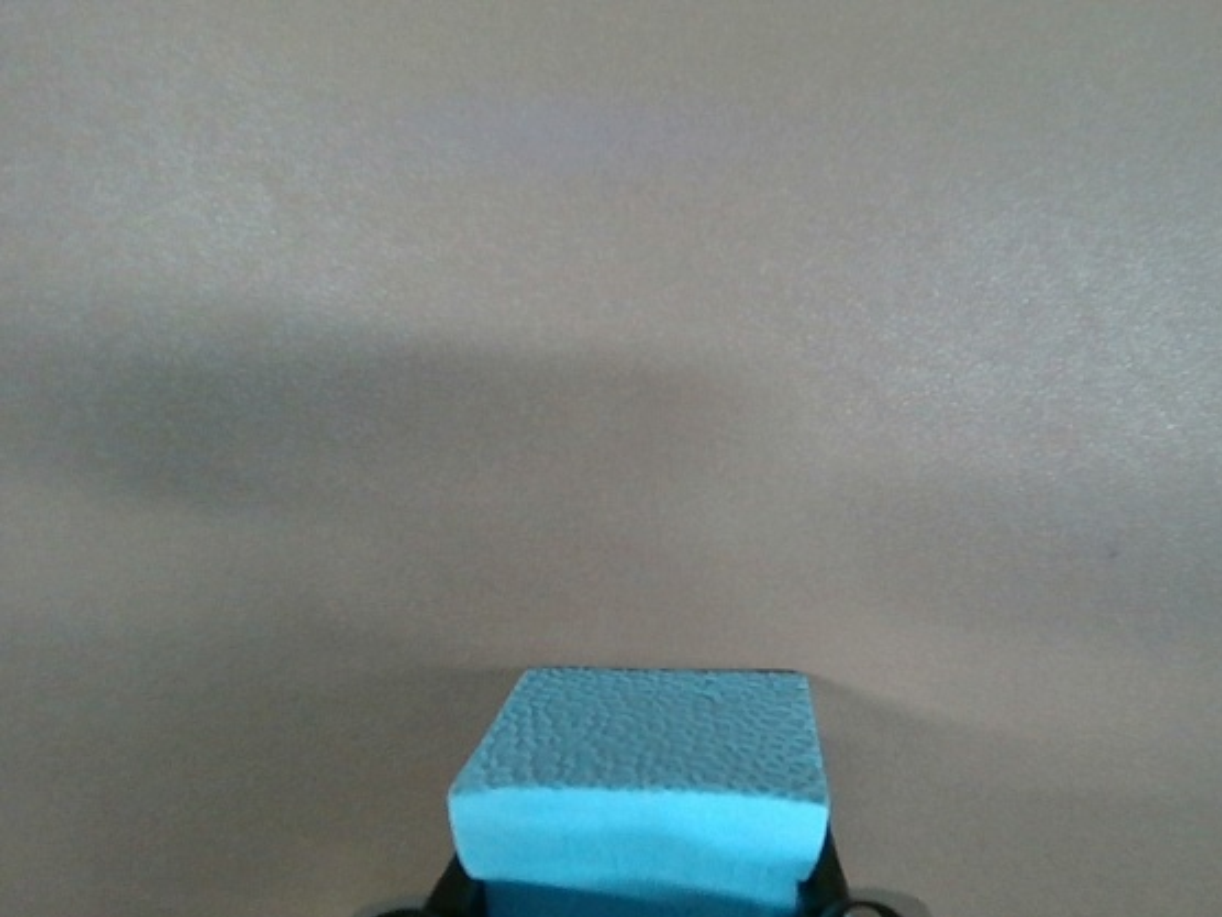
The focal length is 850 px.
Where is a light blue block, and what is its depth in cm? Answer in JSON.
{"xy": [642, 812], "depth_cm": 12.4}
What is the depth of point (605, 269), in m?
0.167
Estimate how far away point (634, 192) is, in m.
0.164
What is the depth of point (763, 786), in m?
0.129
